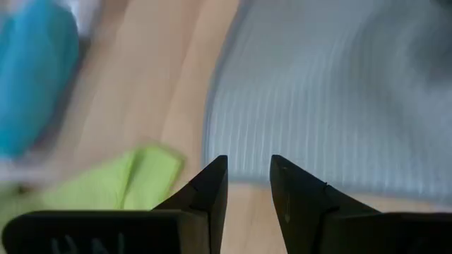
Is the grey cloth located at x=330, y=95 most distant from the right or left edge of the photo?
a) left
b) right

a

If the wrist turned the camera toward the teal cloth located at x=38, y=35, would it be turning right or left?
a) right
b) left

b

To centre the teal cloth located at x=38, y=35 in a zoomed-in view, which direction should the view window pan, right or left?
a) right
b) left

b

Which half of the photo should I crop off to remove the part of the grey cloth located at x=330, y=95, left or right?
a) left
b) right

b

